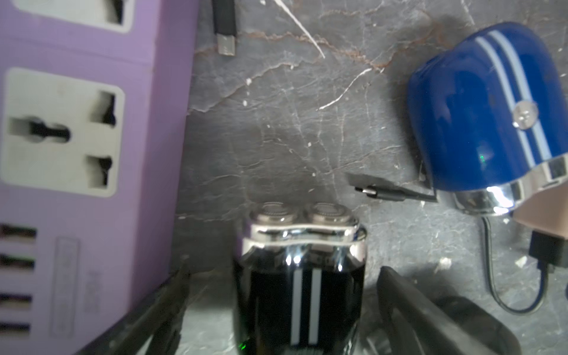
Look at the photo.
| the purple strip @ <92, 154> lateral position vs fingertips (mm) | left 61 |
| left-right and up-down from the gripper axis to the blue shaver @ <485, 117> (mm) | right 78; up 70 |
| Euclidean distance to the black shaver @ <298, 286> from fingertips (mm) | 27 |
| the blue shaver @ <485, 117> depth along approach from the fingertips (mm) | 14 |
| the purple strip @ <92, 154> vert. offset from the gripper's centerline, wrist cam (mm) | up 63 |
